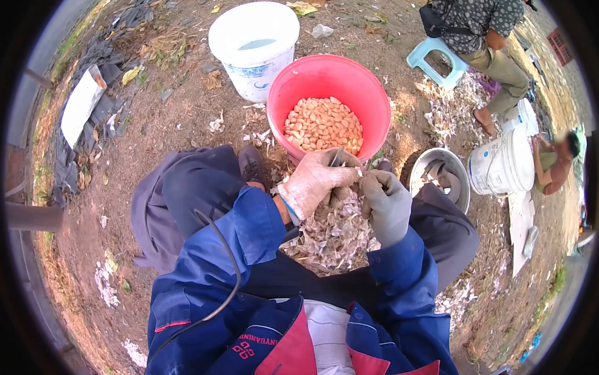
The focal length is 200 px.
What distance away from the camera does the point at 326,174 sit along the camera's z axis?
28.5 cm

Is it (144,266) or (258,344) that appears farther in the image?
(144,266)

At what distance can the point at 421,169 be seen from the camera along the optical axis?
75.2cm

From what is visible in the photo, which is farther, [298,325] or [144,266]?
[144,266]

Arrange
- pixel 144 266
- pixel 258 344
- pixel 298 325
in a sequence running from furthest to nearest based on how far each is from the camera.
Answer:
pixel 144 266 > pixel 298 325 > pixel 258 344

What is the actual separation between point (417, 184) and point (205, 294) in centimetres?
84.1

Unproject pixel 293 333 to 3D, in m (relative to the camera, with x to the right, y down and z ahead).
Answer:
(-0.009, 0.180, 0.192)

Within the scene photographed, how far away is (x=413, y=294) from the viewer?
275 millimetres

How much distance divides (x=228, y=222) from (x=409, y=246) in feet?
0.995

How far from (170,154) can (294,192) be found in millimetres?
719

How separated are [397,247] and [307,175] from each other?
0.188m

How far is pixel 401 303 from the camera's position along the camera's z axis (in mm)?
277

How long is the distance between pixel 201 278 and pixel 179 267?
2.20 inches

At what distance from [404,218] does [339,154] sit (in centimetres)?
15.0

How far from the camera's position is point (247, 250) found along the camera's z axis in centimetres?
30.1

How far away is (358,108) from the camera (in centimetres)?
58.1

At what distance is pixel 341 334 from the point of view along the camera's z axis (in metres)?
0.249

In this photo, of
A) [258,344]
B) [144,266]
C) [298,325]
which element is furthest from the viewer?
[144,266]

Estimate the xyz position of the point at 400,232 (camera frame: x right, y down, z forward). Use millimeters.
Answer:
(160, 74, 279)

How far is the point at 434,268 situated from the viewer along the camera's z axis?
0.949 feet

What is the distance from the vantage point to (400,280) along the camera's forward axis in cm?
28.3

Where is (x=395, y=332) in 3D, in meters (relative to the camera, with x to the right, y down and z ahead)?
(0.176, 0.274, 0.258)
